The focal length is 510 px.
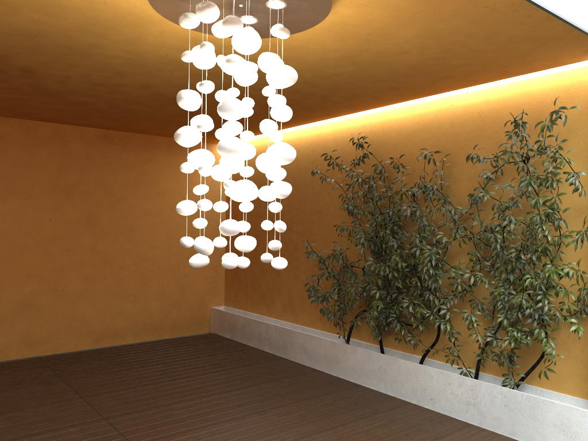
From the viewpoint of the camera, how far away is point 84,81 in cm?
464

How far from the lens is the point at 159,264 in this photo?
7522 mm

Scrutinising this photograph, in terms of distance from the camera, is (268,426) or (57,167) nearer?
(268,426)

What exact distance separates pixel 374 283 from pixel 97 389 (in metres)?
3.02

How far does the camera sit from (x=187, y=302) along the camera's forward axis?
7.80 m

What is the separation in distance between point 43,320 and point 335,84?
4793 millimetres

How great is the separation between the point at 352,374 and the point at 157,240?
3548 millimetres

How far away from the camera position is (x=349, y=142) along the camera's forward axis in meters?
6.03

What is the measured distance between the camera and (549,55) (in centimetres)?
376

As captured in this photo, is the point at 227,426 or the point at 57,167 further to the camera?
the point at 57,167

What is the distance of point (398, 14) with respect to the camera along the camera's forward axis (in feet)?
10.0

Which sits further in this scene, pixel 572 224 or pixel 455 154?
pixel 455 154

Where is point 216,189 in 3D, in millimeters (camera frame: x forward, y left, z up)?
(8110, 1239, 498)

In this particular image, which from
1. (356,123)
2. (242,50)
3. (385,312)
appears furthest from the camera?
(356,123)

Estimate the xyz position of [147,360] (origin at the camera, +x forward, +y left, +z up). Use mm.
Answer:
(6338, 1819, -1740)

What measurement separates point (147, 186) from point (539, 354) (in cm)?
548

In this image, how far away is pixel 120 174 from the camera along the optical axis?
716cm

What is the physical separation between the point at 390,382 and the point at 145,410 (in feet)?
7.84

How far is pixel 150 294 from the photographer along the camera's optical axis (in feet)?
24.4

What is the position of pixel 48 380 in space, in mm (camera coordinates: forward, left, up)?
(5467, 2635, -1723)

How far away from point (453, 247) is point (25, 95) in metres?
4.52

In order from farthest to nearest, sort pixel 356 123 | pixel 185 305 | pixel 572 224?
pixel 185 305 → pixel 356 123 → pixel 572 224

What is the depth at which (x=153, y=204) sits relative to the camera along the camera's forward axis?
24.4ft
